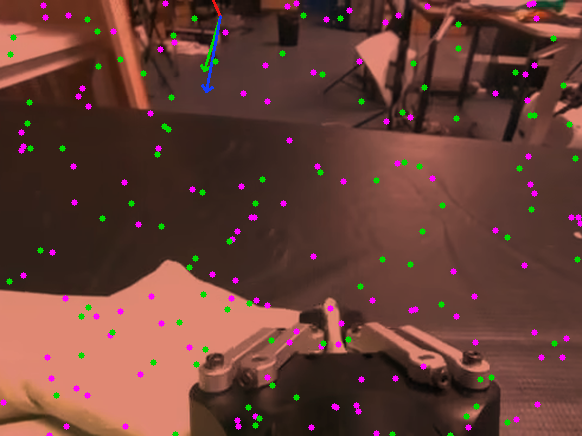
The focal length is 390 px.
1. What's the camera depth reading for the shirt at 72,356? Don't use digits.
Two hundred four millimetres.
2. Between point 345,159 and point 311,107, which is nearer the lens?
Point 345,159.
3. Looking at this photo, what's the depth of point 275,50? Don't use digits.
Four thousand five hundred sixty-eight millimetres.
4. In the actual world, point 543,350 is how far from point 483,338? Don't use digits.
Thirty-three millimetres.
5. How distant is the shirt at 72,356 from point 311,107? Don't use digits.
Two thousand nine hundred ten millimetres.
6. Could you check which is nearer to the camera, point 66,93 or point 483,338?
Point 483,338.
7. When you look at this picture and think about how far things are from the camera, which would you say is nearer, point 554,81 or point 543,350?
Point 543,350.
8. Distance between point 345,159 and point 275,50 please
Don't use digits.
Four thousand five hundred seventy-nine millimetres.
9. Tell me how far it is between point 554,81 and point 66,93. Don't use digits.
One thousand five hundred forty-eight millimetres.
